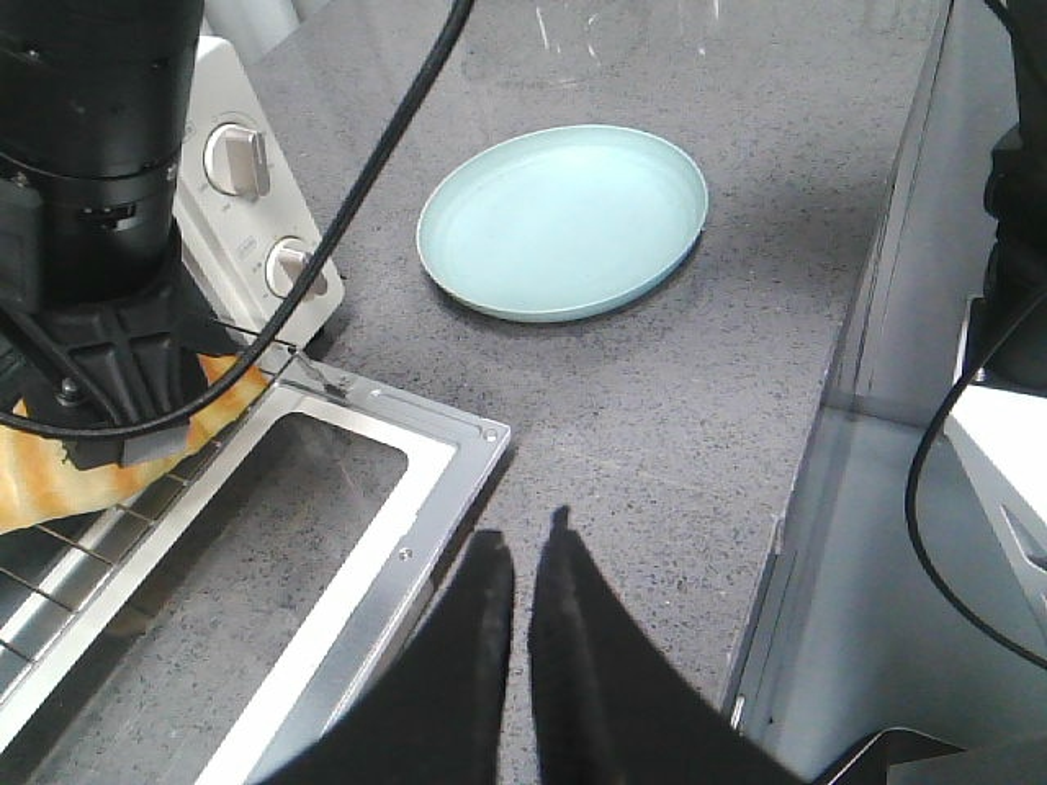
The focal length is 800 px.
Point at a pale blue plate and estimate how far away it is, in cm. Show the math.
Pixel: (561, 224)
Opposite edges: (425, 265), (704, 181)
Size in the image = √((704 - 425)² + (265 - 181)²) = 291 px
Physical size ≈ 19.4 cm
Depth = focal length × physical size / size in the image = 800 × 19.4 / 291 = 53.3 cm
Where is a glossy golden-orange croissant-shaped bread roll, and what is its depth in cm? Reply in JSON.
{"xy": [41, 486], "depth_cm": 35.0}
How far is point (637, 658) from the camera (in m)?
0.08
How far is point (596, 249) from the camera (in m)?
0.55
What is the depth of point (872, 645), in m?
1.04
